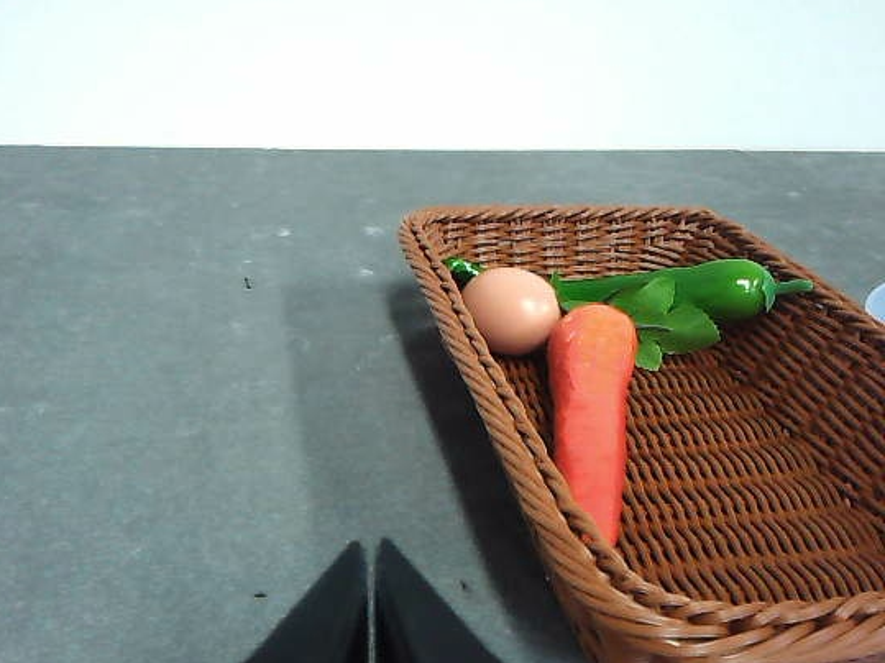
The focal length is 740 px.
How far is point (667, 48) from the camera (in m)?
0.71
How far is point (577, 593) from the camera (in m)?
0.19
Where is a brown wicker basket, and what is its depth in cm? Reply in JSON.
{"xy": [744, 573], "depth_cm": 26.7}
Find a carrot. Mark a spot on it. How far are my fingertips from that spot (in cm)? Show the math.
Where the fingertips would meet: pixel (377, 560), depth ≈ 12.3 cm
Carrot: pixel (595, 338), depth ≈ 32.6 cm
Ahead = object depth - fingertip depth = 32.6 - 12.3 = 20.3 cm
Right of the fingertips ≈ 9.7 cm
Down from the fingertips ≈ -4.8 cm
Straight-line distance = sqrt(ahead^2 + right^2 + down^2) = sqrt(20.3^2 + 9.7^2 + (-4.8)^2) = 23.0 cm
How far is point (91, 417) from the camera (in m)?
0.34
